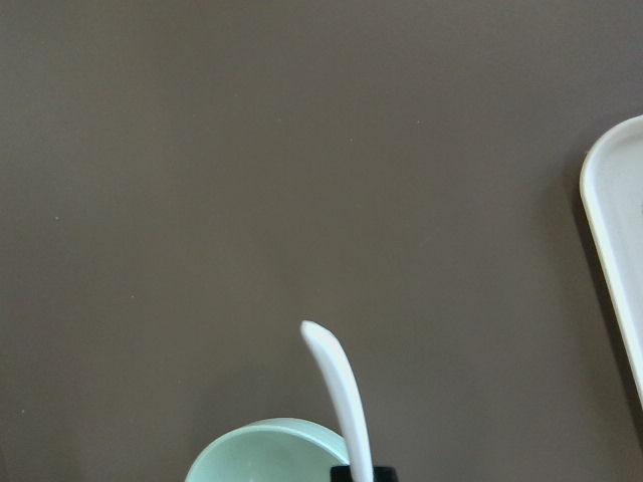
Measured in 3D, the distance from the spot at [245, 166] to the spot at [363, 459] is 22.4 centimetres.
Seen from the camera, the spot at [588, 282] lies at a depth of 26.5 centimetres.
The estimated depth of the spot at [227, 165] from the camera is 33.2 centimetres.
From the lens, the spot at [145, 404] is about 36.3 centimetres away.
